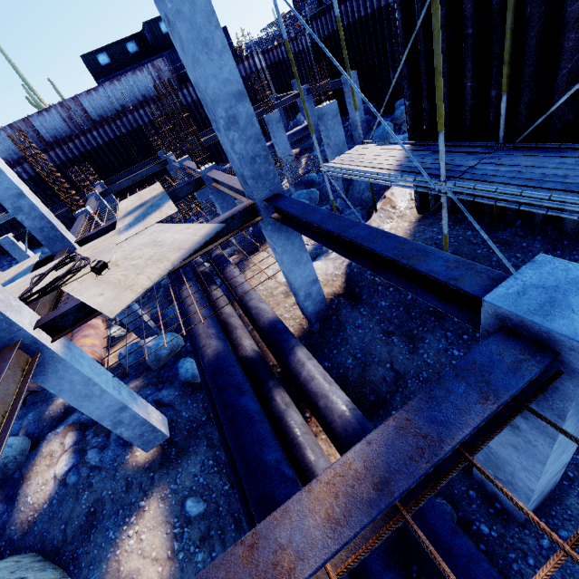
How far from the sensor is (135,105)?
989 inches

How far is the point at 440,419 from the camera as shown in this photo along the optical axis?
1659 millimetres

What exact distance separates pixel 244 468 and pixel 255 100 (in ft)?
101

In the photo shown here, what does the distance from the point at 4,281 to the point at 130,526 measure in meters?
7.28

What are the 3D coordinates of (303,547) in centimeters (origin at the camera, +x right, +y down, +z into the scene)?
(7, 129, 145)

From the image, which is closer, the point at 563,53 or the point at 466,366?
the point at 466,366

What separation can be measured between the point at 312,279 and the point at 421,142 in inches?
163

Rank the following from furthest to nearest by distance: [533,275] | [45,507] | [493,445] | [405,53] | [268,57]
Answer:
[268,57] → [45,507] → [405,53] → [493,445] → [533,275]

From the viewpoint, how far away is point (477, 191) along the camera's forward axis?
15.4 ft

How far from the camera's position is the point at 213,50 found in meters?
4.27

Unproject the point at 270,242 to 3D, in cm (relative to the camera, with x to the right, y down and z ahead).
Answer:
(-42, -105, 645)

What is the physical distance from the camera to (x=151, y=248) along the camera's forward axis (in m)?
5.69

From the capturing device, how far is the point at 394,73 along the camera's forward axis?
15772 millimetres

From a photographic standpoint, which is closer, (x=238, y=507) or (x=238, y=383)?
(x=238, y=383)

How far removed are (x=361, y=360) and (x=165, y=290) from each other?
10.3 meters

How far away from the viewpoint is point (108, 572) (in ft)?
18.3

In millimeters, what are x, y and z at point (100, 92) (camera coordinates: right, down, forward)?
(-15560, -16157, 23782)

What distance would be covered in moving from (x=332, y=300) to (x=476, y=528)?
5.20 m

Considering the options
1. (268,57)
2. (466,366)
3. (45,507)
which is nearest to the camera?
(466,366)

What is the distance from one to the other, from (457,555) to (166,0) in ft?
24.6

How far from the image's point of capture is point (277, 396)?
17.7ft

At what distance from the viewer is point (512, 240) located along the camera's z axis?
235 inches

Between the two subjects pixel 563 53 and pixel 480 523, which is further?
pixel 563 53
